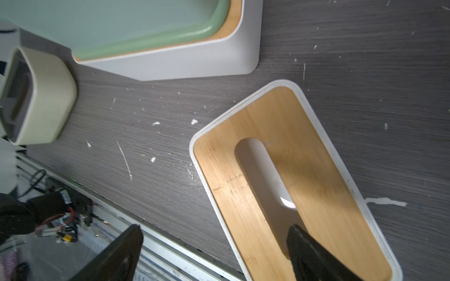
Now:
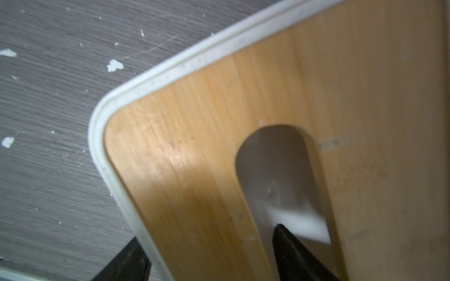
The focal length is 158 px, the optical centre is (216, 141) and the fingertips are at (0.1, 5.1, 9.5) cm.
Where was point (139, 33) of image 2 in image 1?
[203, 107]
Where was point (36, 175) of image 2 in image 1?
[161, 175]
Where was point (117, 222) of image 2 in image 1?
[194, 200]
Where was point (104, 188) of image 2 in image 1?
[188, 180]
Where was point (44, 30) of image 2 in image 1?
[169, 112]
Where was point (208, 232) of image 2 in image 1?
[228, 183]
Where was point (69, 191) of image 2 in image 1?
[174, 182]
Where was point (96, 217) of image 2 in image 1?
[185, 197]
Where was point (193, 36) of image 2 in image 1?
[225, 104]
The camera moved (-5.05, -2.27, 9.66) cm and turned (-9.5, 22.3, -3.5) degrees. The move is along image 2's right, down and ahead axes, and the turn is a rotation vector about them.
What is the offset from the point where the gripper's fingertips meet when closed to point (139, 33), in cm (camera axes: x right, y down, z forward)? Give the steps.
Match in image 1: (203, 107)
Lens distortion: small
With the camera's turn undone = (203, 107) rotated by (9.5, -22.3, 3.5) degrees = (136, 69)
Parallax in y = 69 - 33 = 36 px
Pixels from centre = 69 - 141 = -72 px
Depth = (focal length * move down - pixels from centre * move ahead) / parallax = (158 * (-2.27) - (-72) * 9.66) / 36 = (-358.66 - (-695.52)) / 36 = 336.86 / 36 = 9.4 cm
Right of the camera ≈ -4.6 cm
Down from the camera ≈ -6.0 cm
Offset = (right, down, depth) - fingertips = (-4.6, -6.0, 9.4) - (0.1, 5.1, 9.5) = (-4.7, -11.1, -0.1) cm
Between the fingers? no
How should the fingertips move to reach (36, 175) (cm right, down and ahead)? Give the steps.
Match in image 1: (161, 175)
Lens distortion: small
With the camera's turn undone = (161, 175) rotated by (9.5, -22.3, 3.5) degrees = (77, 147)
Parallax in x = 77 - 36 = 41 px
Pixels from centre = 77 - 216 = -139 px
Depth = (focal length * move right - pixels from centre * move ahead) / parallax = (158 * (-5.05) - (-139) * 9.66) / 41 = (-797.9 - (-1342.74)) / 41 = 544.84 / 41 = 13.3 cm
Right of the camera ≈ -15.2 cm
Down from the camera ≈ 2.7 cm
Offset = (right, down, depth) - fingertips = (-15.2, 2.7, 13.3) - (0.1, 5.1, 9.5) = (-15.3, -2.4, 3.8) cm
Between the fingers? no
